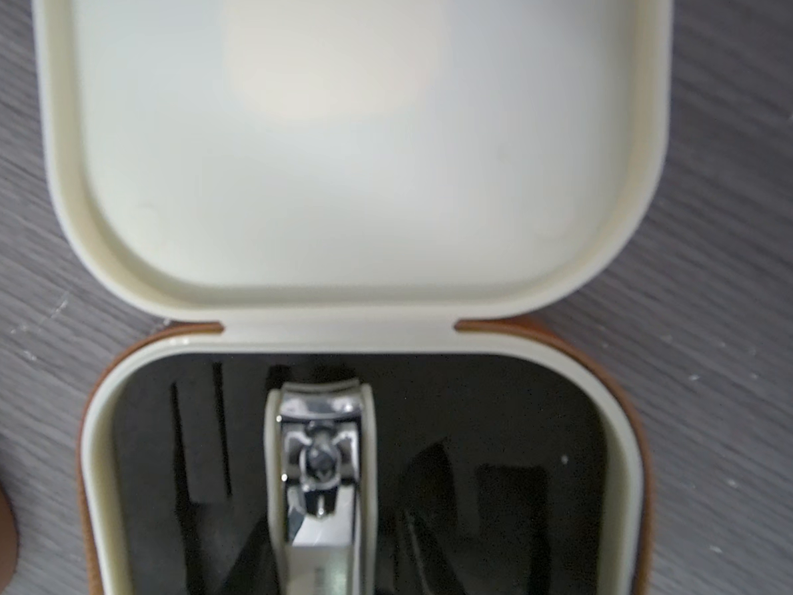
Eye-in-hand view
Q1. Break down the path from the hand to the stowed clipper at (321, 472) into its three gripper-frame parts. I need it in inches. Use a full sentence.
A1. I can touch the stowed clipper at (321, 472) with my fingertips by moving 0.3 inches left, 0.9 inches up and 0.2 inches back.

